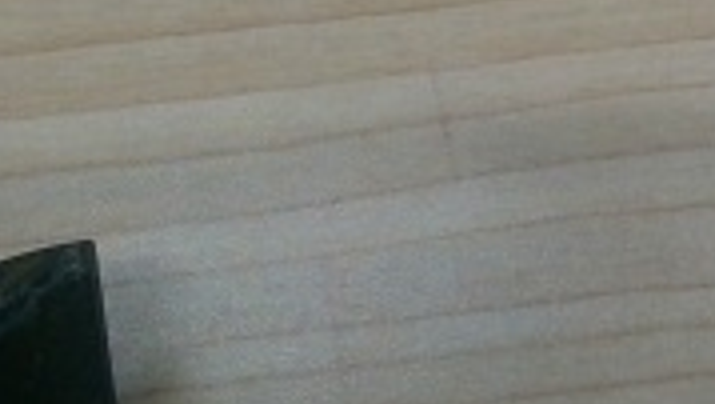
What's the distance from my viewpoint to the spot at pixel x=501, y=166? 110 millimetres
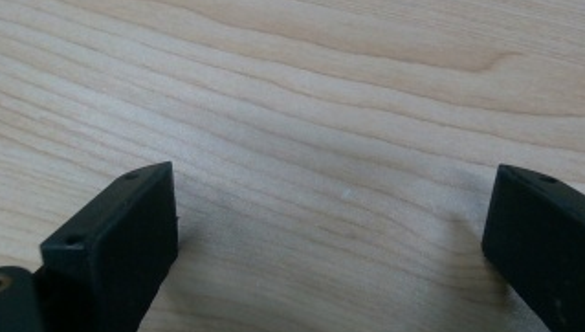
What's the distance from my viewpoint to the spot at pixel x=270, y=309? 95 millimetres
